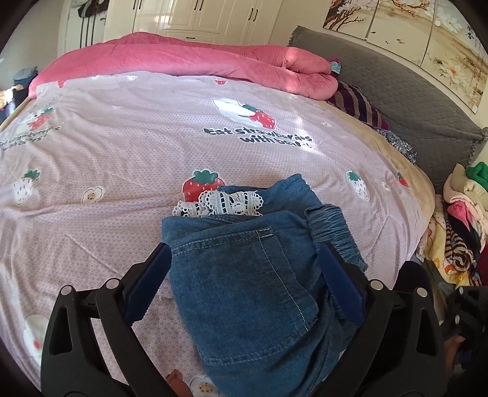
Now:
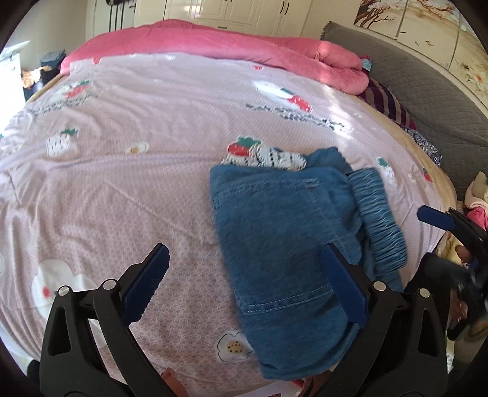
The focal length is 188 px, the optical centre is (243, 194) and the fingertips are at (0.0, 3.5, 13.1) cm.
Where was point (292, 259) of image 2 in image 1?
[244, 322]
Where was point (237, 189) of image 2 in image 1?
[186, 248]
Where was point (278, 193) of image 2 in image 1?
[227, 251]
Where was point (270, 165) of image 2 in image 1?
[222, 212]
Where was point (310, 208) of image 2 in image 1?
[262, 265]
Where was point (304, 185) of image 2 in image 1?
[257, 236]
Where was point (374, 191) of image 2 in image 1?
[335, 235]
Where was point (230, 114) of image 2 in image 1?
[186, 144]
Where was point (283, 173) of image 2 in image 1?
[234, 226]
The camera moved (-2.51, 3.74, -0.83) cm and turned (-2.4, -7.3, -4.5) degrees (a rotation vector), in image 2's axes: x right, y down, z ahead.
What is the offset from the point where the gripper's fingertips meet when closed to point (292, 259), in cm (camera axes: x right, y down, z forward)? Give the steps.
Same point in image 1: (244, 322)
Lens distortion: too large to triangulate
Estimated depth ≈ 11.4 cm
Right of the camera ≈ 3.2 cm
Down from the camera ≈ 4.2 cm
Offset = (right, down, depth) - fingertips = (3.2, 4.2, 11.4) - (0.0, 3.5, 13.1) = (3.2, 0.7, -1.7) cm
Would closing now pinch that exact spot? maybe
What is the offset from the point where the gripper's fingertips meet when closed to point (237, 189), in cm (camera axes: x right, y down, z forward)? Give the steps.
Same point in image 1: (186, 248)
Lens distortion: small
With the camera's turn undone = (186, 248) rotated by (2.4, 7.3, 4.5) degrees = (208, 235)
Shift in y = 235 - 189 = 46 px
Pixels from centre = 235 - 194 = 41 px
Depth = (focal length × move down - pixels from centre × move ahead) / shift = (188 × 3.74 - 41 × (-0.83)) / 46 = (703.12 - (-34.03)) / 46 = 737.15 / 46 = 16.0 cm
Right of the camera = (x - centre x) × depth / focal length = (237 - 243) × 16.0 / 188 = -0.5 cm
Down from the camera = (y - centre y) × depth / focal length = (189 - 194) × 16.0 / 188 = -0.4 cm
Offset = (right, down, depth) - fingertips = (-0.5, -0.4, 16.0) - (0.0, 3.5, 13.1) = (-0.5, -3.9, 2.9) cm
Would closing now pinch that exact spot? no
